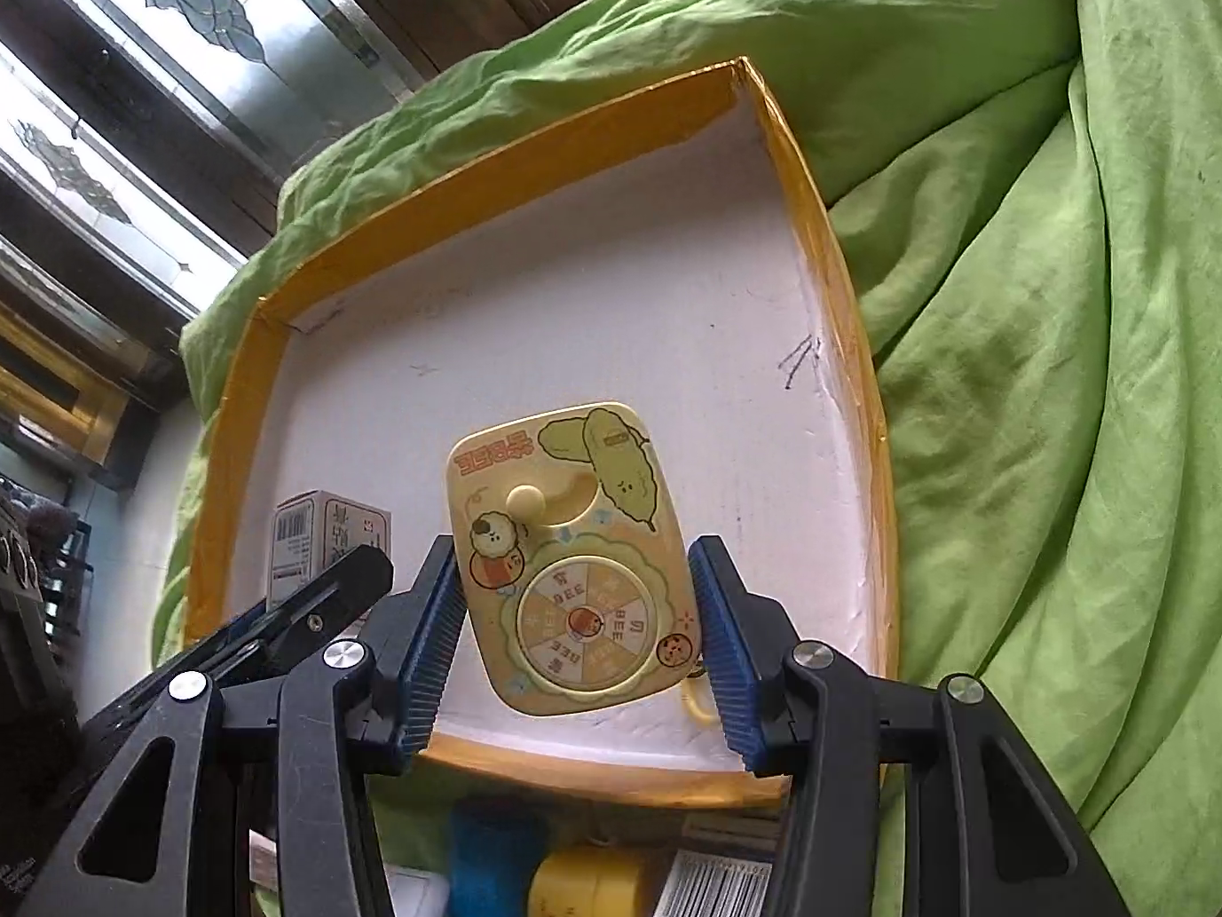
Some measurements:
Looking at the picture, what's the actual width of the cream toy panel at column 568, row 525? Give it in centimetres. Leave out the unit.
4.5
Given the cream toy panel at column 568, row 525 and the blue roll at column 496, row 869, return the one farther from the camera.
blue roll
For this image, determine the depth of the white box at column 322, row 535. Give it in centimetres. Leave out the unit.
17.1
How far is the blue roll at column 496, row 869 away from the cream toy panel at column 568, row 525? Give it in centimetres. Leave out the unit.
13.2
